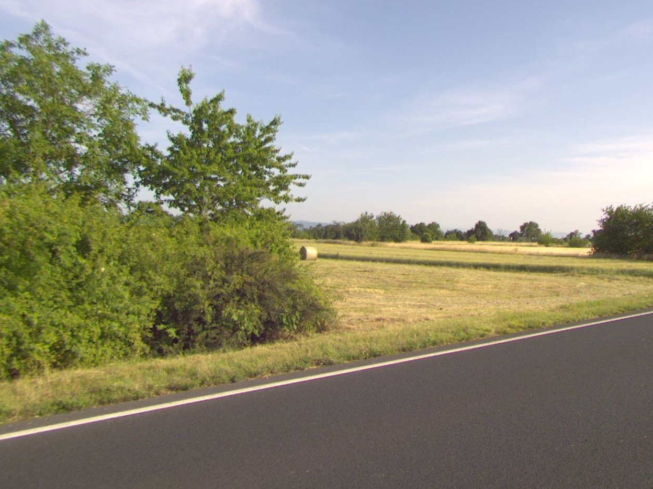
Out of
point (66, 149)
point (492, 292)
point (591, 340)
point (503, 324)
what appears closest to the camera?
point (591, 340)

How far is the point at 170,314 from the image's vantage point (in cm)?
855

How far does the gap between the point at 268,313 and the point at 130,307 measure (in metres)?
2.52

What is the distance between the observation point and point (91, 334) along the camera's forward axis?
724 centimetres

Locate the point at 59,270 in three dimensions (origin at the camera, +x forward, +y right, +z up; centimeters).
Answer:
(746, -377, -35)

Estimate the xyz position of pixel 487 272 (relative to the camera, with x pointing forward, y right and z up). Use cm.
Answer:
(3609, 1133, -191)

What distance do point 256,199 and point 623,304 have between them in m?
12.1

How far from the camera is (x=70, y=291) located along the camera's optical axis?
25.0 feet

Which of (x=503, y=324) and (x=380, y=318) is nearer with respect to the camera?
(x=503, y=324)

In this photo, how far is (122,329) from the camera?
7.34m

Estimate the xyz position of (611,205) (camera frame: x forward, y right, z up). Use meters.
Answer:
(71.87, 40.09, 5.33)

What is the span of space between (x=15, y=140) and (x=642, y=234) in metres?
71.4

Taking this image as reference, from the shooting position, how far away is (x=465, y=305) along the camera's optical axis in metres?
18.9

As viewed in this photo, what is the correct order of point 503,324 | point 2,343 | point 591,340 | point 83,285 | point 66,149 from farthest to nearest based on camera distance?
point 66,149, point 503,324, point 591,340, point 83,285, point 2,343

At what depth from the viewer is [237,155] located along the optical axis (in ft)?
55.7

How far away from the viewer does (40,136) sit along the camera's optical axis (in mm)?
17803

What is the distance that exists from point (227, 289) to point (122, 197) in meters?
11.4

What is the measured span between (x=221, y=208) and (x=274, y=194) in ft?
7.85

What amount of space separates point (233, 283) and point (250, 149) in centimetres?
848

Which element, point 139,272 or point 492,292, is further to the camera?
point 492,292

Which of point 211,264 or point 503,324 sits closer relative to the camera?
point 211,264

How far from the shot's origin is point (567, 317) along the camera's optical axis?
11.0 metres

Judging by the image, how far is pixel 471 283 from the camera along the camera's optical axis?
93.1 ft
